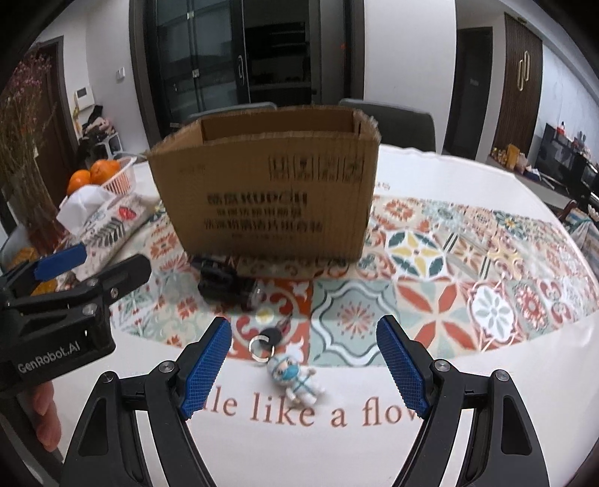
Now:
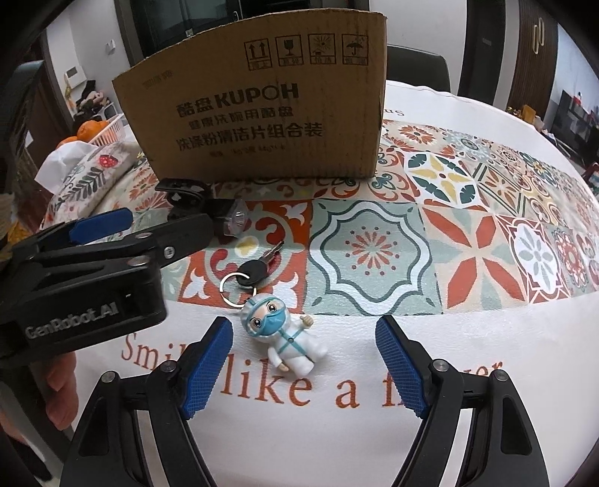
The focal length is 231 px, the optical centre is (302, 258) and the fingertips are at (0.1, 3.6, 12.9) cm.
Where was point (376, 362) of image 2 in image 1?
[357, 397]
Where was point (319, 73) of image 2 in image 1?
[324, 187]
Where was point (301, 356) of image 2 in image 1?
[308, 393]
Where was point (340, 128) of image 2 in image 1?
[336, 227]
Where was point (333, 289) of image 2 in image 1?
[328, 349]
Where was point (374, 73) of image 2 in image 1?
[366, 188]
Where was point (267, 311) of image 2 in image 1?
[287, 365]
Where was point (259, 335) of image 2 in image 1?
[281, 380]
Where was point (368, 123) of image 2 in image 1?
[357, 223]
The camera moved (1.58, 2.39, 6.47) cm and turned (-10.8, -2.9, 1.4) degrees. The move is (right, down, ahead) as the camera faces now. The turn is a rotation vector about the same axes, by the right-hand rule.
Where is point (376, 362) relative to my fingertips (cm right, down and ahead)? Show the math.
Same point in image 1: (357, 397)
Lens distortion: too large to triangulate
Depth ≈ 11.6 cm
Right of the camera ≈ 4.1 cm
Down from the camera ≈ 5.9 cm
Offset = (right, down, depth) − fingertips = (4.1, 5.9, 11.6) − (0.1, 3.6, 12.9) = (4.0, 2.3, -1.3) cm
If I closed now, would that point be between the fingertips? maybe
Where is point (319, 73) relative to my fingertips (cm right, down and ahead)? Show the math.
Same point in image 1: (324, 187)
Lens distortion: too large to triangulate
Depth ≈ 11.9 cm
Right of the camera ≈ 1.1 cm
Down from the camera ≈ -12.4 cm
Offset = (right, down, depth) − fingertips = (1.1, -12.4, 11.9) − (0.1, 3.6, 12.9) = (1.0, -16.0, -1.0) cm
If I closed now, would that point be between the fingertips? no
